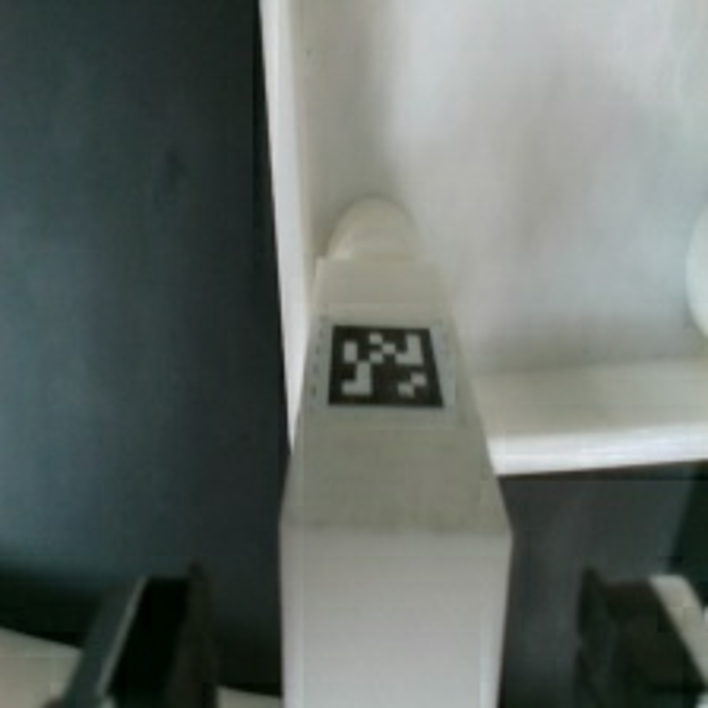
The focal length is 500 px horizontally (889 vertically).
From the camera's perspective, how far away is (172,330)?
0.546 ft

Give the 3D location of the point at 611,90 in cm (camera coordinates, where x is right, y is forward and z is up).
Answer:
(7.5, 15.0, 4.3)

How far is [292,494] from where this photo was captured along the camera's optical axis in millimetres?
72

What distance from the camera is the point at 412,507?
0.072 m

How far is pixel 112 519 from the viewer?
7.19 inches

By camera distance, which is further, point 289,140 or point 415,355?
point 289,140

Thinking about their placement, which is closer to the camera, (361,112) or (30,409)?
(361,112)

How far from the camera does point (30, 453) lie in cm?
17.6

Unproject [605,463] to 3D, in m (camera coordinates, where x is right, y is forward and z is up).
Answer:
(0.073, 0.149, -0.019)

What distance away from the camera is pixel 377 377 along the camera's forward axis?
0.094 m

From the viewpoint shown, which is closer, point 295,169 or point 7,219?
point 295,169

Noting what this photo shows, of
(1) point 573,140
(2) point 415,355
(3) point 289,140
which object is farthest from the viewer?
(1) point 573,140

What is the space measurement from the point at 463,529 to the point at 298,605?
0.078 feet

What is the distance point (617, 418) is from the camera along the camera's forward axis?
15.5 cm

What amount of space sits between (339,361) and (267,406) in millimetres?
81

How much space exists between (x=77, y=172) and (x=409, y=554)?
5.30 inches

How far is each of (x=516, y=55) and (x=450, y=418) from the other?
0.088 meters

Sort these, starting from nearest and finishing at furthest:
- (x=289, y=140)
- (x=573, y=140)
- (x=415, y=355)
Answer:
(x=415, y=355)
(x=289, y=140)
(x=573, y=140)

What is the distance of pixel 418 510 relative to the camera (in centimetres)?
7.1

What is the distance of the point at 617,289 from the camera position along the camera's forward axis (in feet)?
0.537

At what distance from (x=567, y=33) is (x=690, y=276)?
63 millimetres

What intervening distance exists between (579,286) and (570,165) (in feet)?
0.076

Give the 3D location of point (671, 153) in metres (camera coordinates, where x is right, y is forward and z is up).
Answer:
(0.096, 0.154, 0.034)
